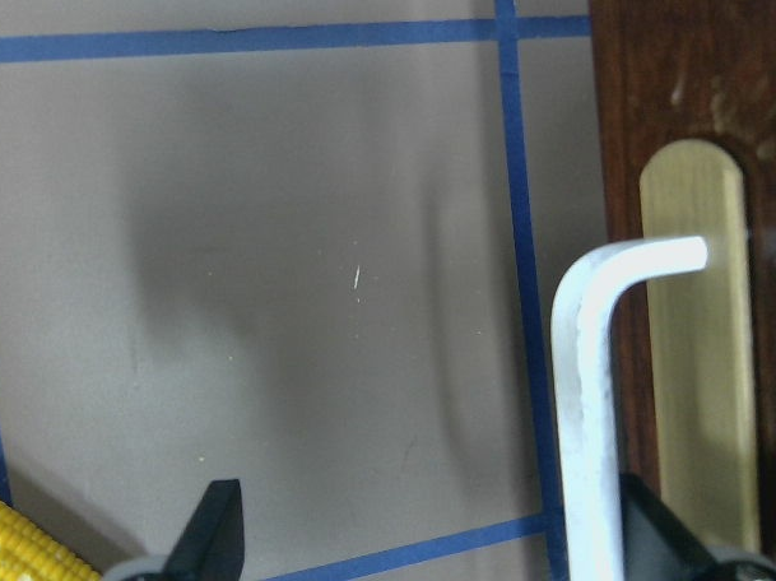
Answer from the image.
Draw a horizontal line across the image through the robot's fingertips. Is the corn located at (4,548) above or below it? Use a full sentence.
The corn located at (4,548) appears below the robot's fingertips in the image.

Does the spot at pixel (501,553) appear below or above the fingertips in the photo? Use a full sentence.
In the photo, the spot at pixel (501,553) is below the fingertips.

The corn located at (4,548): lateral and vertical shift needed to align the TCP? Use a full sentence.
You point straight at the corn located at (4,548) after moving 143mm to the left and 44mm down.

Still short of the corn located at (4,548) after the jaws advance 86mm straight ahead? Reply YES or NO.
NO.

